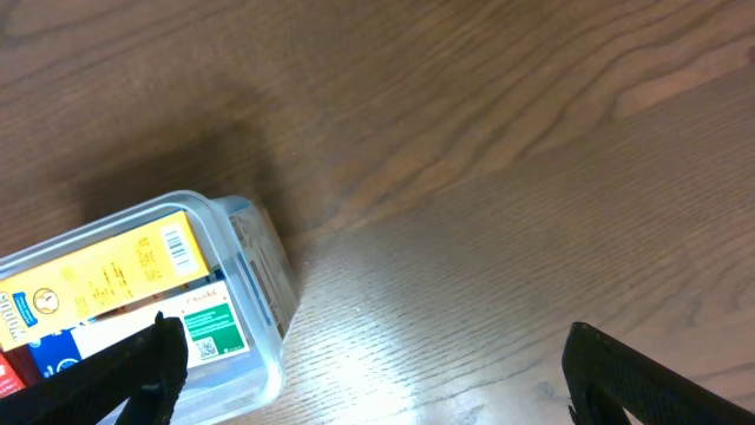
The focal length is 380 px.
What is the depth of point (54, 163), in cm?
29.9
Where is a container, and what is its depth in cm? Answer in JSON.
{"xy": [234, 384], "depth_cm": 25.7}
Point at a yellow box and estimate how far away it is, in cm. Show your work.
Location: (148, 260)
Opposite edges: (82, 250), (105, 310)
Size in pixels = sqrt((105 - 82)**2 + (310 - 250)**2) = 64 px
Physical size ~ 3.8 cm
Depth = focal length * physical size / size in pixels = 380 * 3.8 / 64 = 22.6 cm
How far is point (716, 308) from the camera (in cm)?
30.8
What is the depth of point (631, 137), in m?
0.291
